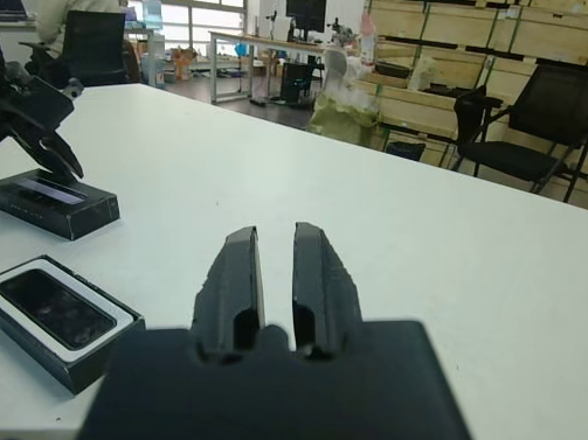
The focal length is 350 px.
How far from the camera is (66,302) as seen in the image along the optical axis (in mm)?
207

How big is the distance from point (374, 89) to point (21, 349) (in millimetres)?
2764

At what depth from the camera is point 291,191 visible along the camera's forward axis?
0.46 meters

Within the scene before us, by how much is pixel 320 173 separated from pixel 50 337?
0.42 meters

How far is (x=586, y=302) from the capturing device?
1.034 ft

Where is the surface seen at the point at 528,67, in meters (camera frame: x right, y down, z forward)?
(1.429, -0.928, 2.226)

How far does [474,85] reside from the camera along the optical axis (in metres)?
2.45

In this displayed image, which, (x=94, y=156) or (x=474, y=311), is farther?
(x=94, y=156)

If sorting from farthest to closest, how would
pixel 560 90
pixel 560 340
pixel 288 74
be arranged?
1. pixel 288 74
2. pixel 560 90
3. pixel 560 340

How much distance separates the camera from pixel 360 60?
269.2 centimetres

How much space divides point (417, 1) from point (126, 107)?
99.43 inches

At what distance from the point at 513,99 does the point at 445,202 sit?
226.6 centimetres

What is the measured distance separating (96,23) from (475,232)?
2.32 metres

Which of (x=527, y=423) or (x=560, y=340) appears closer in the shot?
(x=527, y=423)

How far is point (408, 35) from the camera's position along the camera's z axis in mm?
2673

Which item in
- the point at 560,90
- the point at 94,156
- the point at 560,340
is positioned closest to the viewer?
the point at 560,340

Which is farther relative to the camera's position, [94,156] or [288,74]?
[288,74]

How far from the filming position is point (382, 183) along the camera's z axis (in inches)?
20.74

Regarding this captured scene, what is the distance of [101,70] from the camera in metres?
2.09

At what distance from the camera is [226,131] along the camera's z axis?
2.250 feet

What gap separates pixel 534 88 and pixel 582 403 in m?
2.37

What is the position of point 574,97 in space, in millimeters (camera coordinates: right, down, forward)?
(1480, -645, 1915)

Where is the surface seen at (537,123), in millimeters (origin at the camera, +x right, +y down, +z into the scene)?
(1382, -548, 2064)
